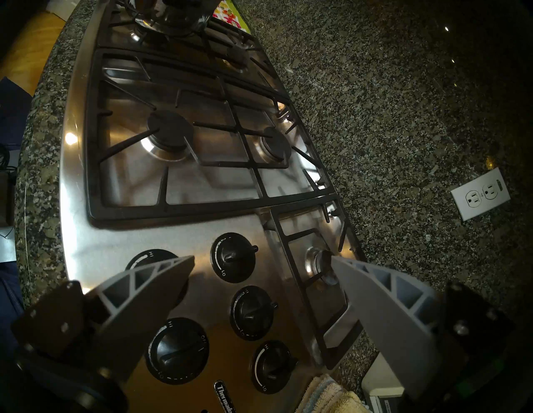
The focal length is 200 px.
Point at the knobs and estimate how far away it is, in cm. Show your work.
Pixel: (248, 311)
Endpoints: (245, 339), (258, 287)
Apparent size = √((258 - 245)² + (339 - 287)²) = 54 px
Real size ≈ 6.7 cm
Depth = focal length · real size / apparent size = 200 · 6.7 / 54 = 24.8 cm
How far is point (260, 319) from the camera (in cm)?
24.4
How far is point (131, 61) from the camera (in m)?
0.283
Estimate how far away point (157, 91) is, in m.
0.293
